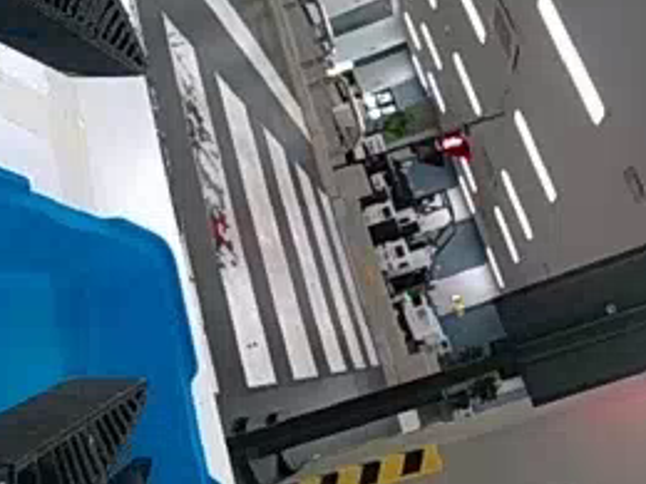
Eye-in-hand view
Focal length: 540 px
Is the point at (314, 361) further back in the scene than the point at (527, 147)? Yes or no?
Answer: no
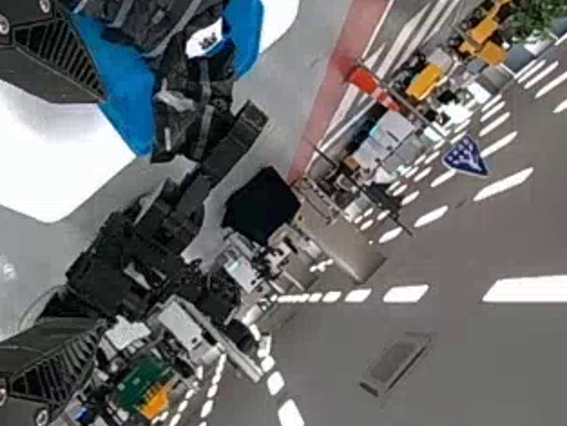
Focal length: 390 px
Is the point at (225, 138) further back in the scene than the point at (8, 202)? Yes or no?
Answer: no
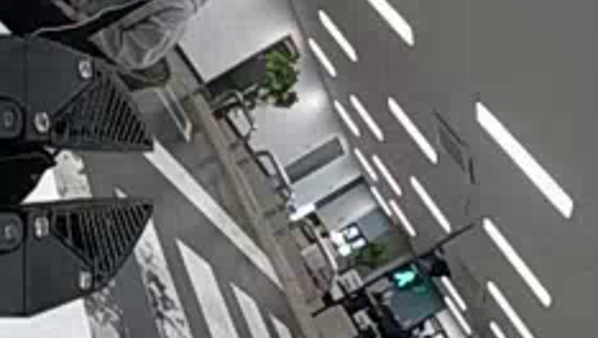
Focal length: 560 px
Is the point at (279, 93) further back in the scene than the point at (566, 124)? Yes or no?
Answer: yes
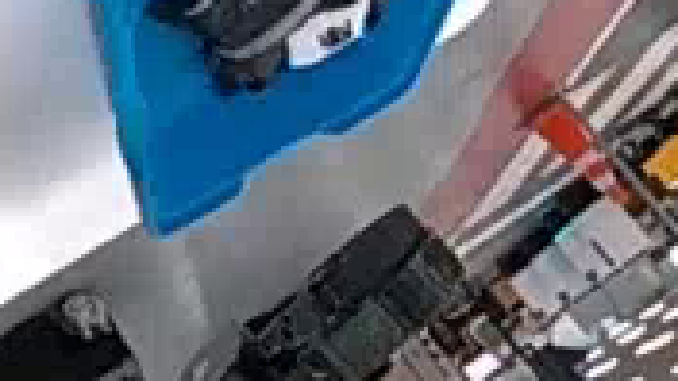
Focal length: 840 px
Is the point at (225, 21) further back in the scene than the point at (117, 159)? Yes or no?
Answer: no
